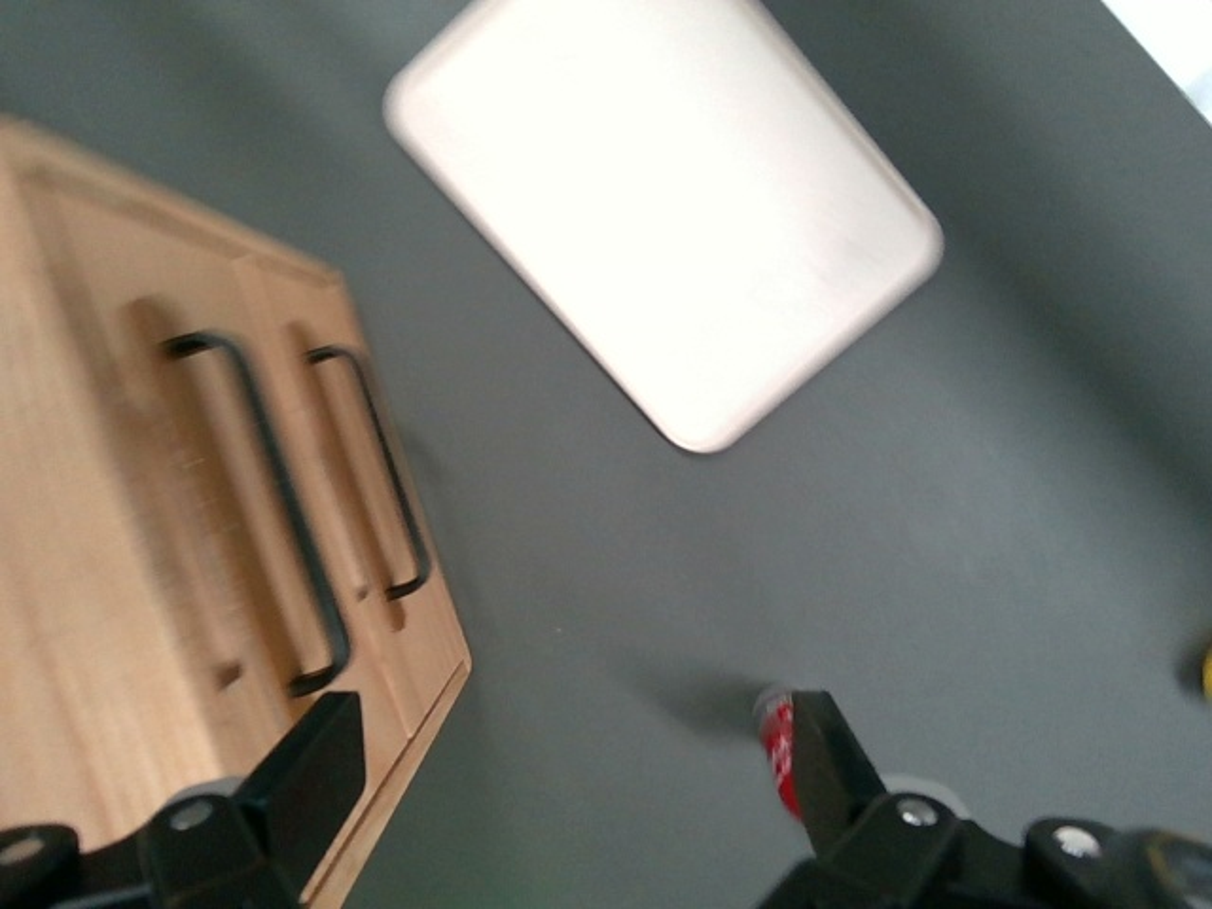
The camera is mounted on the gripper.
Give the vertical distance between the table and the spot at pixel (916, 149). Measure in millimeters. 0
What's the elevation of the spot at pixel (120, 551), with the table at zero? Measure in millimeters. 340
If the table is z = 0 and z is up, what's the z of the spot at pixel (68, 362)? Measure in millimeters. 336
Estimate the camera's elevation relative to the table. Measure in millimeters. 594
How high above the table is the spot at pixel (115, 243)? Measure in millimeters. 284
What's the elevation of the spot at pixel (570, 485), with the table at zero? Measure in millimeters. 0
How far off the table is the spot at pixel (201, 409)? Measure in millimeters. 271
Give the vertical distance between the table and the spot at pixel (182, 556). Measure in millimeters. 316
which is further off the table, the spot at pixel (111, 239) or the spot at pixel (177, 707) spot at pixel (177, 707)
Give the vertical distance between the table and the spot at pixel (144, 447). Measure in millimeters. 315
